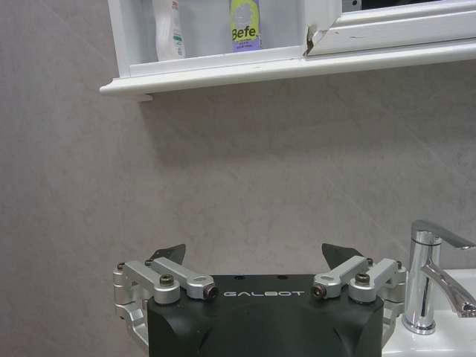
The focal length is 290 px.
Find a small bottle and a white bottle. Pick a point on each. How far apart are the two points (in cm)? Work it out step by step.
Small bottle: pixel (243, 10), depth ≈ 40.9 cm
White bottle: pixel (169, 40), depth ≈ 43.0 cm
Difference across the image ≈ 11.4 cm
Depth difference = 43.0 - 40.9 = 2.1 cm
Total distance = √(difference across the image² + depth difference²) = √(11.4² + 2.1²) = 11.6 cm
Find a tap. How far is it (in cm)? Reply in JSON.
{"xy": [425, 273], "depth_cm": 44.5}
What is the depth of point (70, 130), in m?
0.544
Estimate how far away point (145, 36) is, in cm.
47.7
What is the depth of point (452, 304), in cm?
38.2
